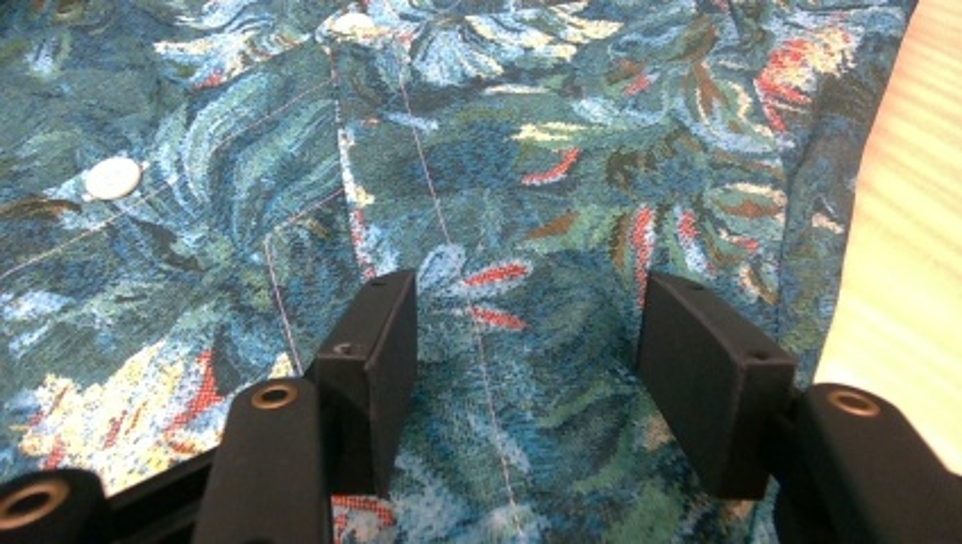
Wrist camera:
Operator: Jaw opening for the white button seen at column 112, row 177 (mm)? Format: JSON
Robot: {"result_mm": 14}
